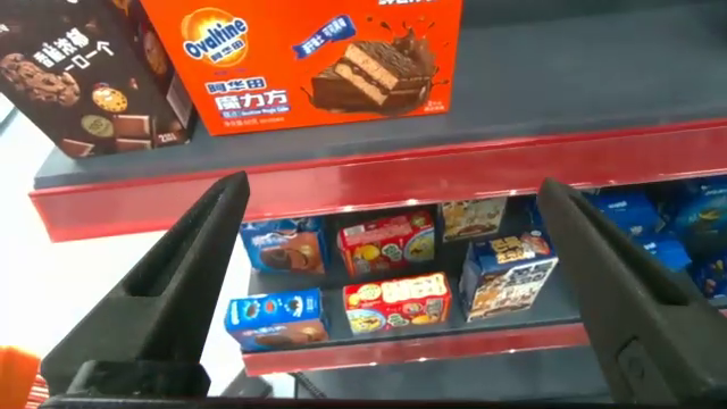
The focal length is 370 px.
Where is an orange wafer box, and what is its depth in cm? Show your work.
Pixel: (318, 57)
Edge pixels: (176, 67), (453, 67)
Size in the image = 453 - 176 = 277 px
Actual size ≈ 16.4 cm
Depth = focal length · actual size / size in the image = 370 · 16.4 / 277 = 21.9 cm
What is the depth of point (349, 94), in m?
0.24
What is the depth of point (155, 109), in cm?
23.0
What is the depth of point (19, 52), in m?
0.19
